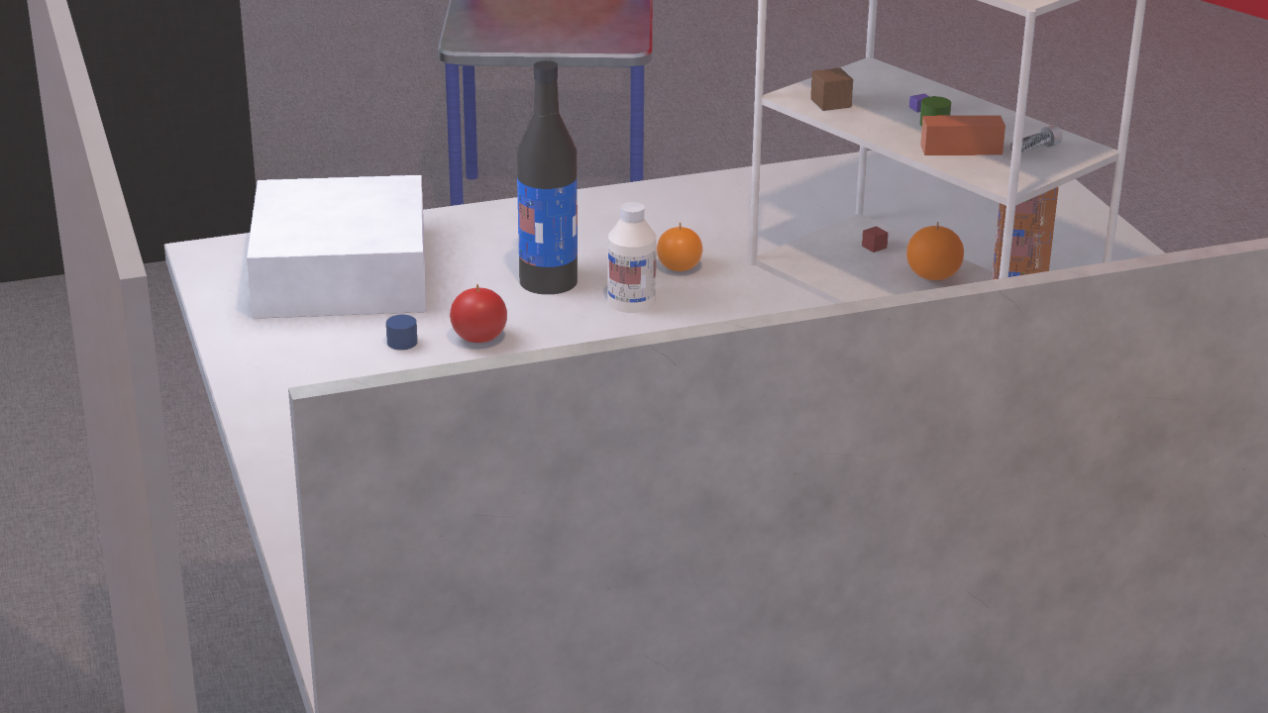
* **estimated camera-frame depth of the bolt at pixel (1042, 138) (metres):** 2.6
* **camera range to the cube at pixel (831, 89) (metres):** 2.7
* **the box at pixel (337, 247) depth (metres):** 2.7
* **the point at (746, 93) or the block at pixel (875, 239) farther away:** point at (746, 93)
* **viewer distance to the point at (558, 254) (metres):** 2.7
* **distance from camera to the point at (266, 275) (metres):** 2.7
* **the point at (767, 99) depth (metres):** 2.7
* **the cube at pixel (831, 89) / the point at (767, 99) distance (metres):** 0.1
